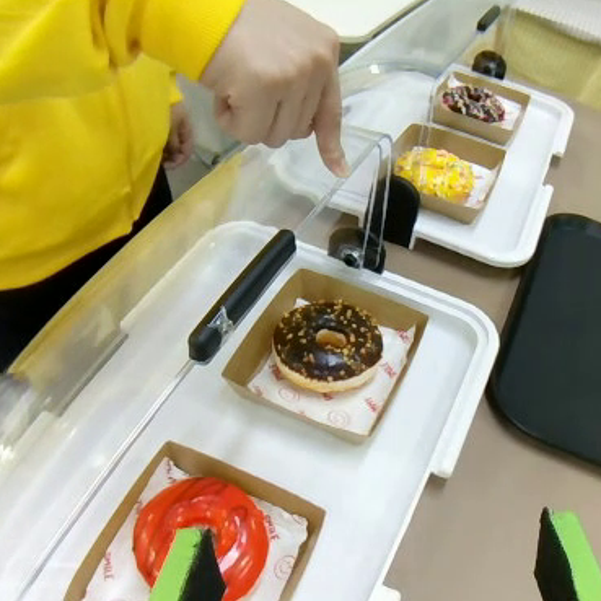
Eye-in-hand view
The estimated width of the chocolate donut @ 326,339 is 9.0 centimetres.
